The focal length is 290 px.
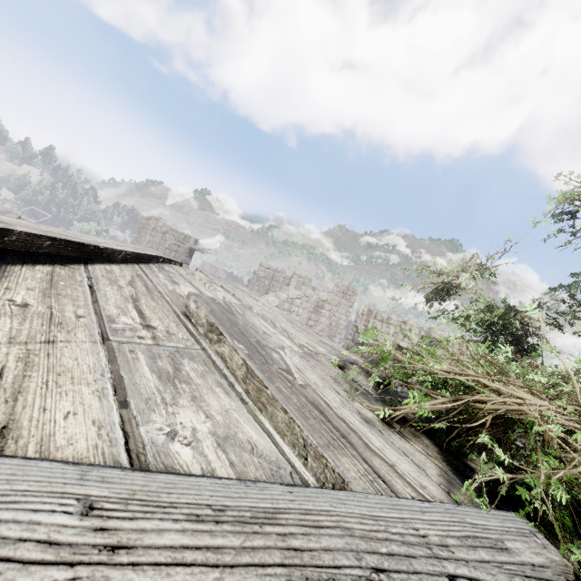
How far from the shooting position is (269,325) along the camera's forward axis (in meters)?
3.31

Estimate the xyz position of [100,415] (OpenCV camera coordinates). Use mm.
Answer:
(-694, 456, 1061)

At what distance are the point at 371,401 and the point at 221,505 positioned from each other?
1.55 m

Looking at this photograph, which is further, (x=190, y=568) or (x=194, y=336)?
(x=194, y=336)

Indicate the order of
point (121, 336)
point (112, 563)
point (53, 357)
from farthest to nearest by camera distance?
point (121, 336), point (53, 357), point (112, 563)

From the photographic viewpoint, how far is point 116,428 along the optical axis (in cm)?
103

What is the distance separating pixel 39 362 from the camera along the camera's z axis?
120cm

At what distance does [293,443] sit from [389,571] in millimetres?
598

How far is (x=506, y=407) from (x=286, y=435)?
1.22 metres

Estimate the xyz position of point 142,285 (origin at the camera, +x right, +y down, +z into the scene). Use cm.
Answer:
(-146, -5, 286)

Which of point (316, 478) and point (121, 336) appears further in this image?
point (121, 336)

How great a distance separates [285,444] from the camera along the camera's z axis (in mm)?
1323

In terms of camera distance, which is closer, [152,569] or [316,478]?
[152,569]

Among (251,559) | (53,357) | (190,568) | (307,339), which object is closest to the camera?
(190,568)

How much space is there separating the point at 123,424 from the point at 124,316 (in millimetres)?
1110

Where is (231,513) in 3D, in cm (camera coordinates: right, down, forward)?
(-15, 57, 74)

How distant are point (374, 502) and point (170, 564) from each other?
2.22 feet

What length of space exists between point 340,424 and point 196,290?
2.65 m

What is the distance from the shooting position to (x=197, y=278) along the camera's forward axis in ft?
14.3

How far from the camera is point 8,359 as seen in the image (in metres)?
1.15

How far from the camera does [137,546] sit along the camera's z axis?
1.94ft

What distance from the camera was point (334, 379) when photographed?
2.14 metres

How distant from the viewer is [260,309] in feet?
12.4
